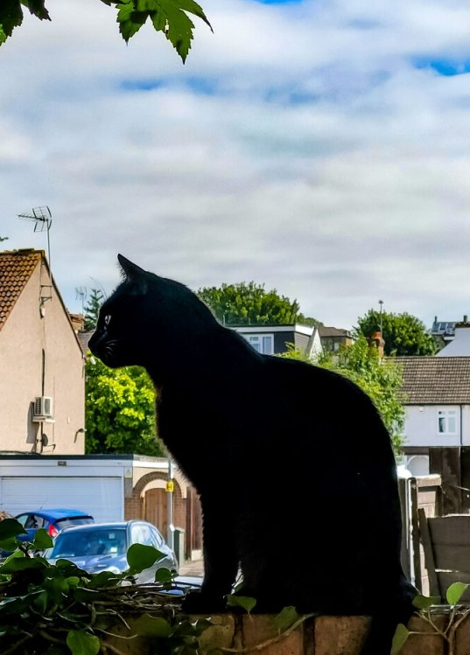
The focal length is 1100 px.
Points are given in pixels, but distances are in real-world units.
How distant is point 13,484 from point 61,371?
12.6 ft

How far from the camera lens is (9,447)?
24.4m

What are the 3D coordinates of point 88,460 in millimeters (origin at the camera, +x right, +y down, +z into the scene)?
(-3191, 2902, 24038)

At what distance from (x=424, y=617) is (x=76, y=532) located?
37.3ft

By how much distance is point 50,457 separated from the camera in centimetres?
2365

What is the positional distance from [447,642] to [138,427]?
93.9 feet

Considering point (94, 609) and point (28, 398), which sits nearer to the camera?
point (94, 609)

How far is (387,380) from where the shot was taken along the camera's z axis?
27.7 meters

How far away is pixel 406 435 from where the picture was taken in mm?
37249

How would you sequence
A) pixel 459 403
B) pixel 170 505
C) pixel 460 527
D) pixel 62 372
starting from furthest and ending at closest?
pixel 459 403, pixel 62 372, pixel 170 505, pixel 460 527

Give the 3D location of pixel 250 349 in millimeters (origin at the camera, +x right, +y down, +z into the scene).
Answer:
(24, 33, 1670)

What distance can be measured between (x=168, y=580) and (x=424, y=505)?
3.28 metres

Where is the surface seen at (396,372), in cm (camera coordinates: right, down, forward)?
(433, 122, 2964)

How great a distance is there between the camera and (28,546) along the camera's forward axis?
64.6 inches

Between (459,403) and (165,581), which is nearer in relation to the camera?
(165,581)

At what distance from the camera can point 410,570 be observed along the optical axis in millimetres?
4325

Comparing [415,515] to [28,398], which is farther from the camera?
[28,398]

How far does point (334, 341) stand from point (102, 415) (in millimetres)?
13649

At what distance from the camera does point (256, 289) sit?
35364 millimetres

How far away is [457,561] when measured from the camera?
13.1 ft

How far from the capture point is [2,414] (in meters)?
24.1

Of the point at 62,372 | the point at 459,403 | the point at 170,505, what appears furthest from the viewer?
the point at 459,403

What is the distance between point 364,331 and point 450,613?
46.5 metres
